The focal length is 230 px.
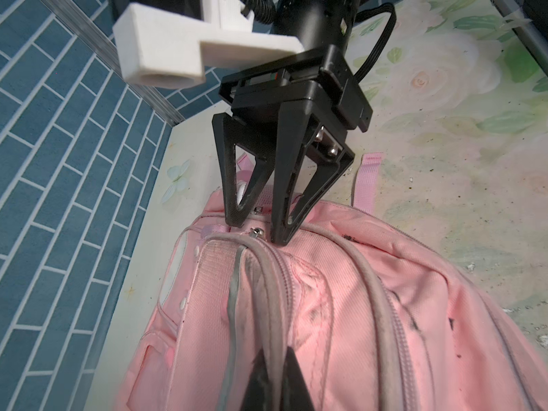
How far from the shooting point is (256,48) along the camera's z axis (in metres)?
0.118

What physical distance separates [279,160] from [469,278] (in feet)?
0.720

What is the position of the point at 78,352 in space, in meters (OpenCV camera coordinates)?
(-0.354, 0.250, 0.406)

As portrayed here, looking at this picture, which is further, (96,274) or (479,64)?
(96,274)

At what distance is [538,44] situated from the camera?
283mm

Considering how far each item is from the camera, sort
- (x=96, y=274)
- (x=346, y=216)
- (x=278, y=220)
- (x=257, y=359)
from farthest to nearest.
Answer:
(x=96, y=274) > (x=346, y=216) > (x=278, y=220) > (x=257, y=359)

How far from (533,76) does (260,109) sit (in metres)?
0.341

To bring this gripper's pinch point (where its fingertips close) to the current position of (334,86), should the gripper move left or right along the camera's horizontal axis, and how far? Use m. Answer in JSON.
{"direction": "right", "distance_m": 0.031}

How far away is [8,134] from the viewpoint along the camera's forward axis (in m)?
0.397

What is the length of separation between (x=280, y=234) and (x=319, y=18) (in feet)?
0.402

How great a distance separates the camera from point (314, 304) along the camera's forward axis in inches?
4.52

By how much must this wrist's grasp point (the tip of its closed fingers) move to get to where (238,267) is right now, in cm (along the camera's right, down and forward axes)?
(-2.0, -2.4, 2.9)

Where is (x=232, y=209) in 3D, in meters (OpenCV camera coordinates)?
(-0.028, 0.003, 0.156)

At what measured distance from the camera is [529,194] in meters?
0.222

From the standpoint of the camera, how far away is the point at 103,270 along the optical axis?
0.475 metres

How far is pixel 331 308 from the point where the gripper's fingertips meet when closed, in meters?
0.037

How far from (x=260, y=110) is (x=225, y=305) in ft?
0.363

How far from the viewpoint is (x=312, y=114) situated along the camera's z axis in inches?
4.94

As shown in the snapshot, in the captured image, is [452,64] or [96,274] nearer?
[452,64]

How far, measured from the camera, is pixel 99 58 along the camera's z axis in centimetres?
56.7

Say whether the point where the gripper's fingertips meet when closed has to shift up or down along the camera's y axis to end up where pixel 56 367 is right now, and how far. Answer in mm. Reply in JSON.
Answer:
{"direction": "down", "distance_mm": 200}

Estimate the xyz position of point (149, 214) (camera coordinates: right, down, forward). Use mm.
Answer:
(-295, 22, 547)

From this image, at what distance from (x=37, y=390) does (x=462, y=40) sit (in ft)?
2.662

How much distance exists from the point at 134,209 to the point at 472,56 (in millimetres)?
684

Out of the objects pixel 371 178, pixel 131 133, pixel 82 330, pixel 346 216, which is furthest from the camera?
pixel 131 133

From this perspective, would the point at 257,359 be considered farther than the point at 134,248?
No

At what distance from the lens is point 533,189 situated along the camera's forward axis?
0.729ft
